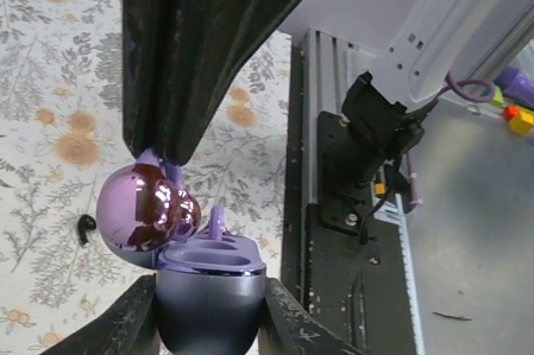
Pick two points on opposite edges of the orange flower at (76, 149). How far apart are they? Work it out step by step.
Real size: about 4.5 cm
Endpoints: (56, 142), (97, 156)
Apparent size = sqrt((97 - 56)^2 + (156 - 142)^2) = 43 px
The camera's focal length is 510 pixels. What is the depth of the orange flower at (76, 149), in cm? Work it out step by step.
Depth = focal length * real size / apparent size = 510 * 4.5 / 43 = 53.4 cm
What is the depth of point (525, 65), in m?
1.010
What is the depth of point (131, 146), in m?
0.115
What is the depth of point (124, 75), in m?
0.109
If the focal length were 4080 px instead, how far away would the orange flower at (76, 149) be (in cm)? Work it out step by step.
Depth = focal length * real size / apparent size = 4080 * 4.5 / 43 = 427.0 cm
